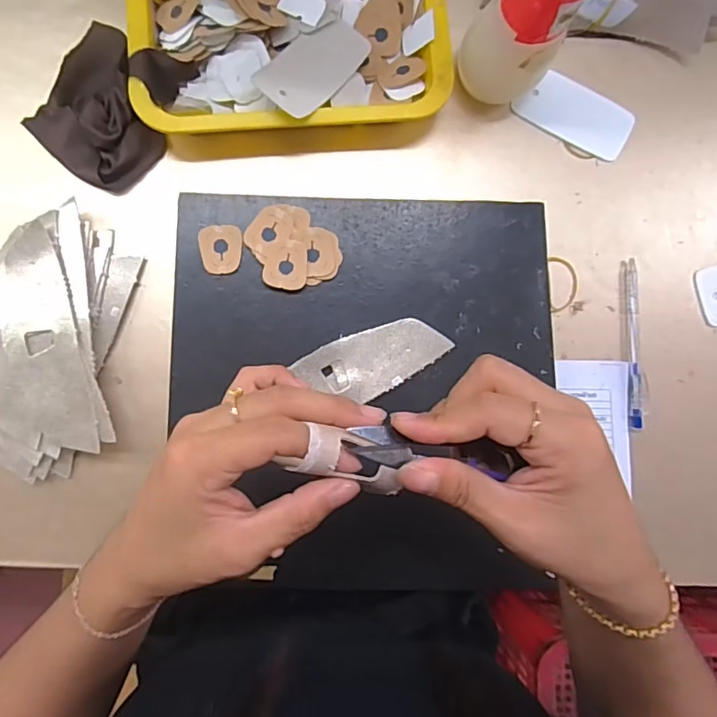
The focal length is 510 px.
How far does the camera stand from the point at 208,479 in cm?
21.3

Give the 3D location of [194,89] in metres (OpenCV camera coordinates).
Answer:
(-0.135, -0.221, 0.391)

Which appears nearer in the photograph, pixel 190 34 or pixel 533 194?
pixel 190 34

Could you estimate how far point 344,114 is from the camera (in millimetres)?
391

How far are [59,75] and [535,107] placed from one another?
405mm

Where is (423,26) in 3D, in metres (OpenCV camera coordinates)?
(0.052, -0.271, 0.398)

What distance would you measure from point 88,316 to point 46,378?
56mm

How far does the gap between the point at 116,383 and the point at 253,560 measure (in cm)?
24.7

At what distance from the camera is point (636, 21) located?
0.442m

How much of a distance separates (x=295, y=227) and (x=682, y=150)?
0.355 meters

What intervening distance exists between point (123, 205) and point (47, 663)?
12.81 inches

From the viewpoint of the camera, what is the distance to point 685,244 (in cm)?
46.1

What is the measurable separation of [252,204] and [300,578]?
0.990 ft

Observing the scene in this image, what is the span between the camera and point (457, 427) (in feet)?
0.747

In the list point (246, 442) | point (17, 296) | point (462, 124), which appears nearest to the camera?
point (246, 442)

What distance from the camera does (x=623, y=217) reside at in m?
0.458

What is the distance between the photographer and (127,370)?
40.9 centimetres

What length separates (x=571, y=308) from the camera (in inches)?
17.76

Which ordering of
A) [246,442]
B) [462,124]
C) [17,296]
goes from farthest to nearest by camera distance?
[462,124] → [17,296] → [246,442]

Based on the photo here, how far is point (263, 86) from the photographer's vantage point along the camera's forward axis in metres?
0.371

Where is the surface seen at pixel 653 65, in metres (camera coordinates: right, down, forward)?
(0.260, -0.262, 0.458)

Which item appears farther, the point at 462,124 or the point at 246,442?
the point at 462,124

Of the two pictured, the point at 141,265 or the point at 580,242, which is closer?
the point at 141,265
